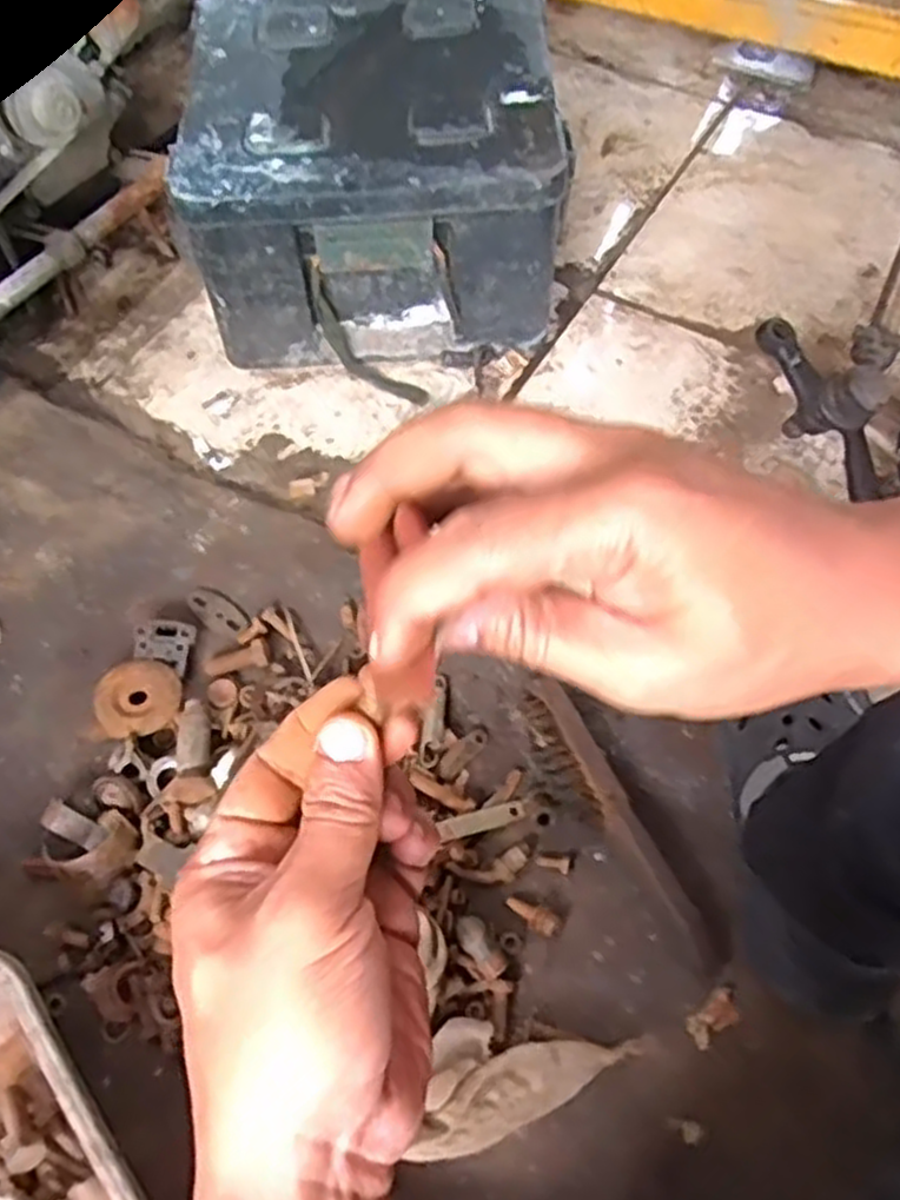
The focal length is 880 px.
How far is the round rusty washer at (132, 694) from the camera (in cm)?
75.6
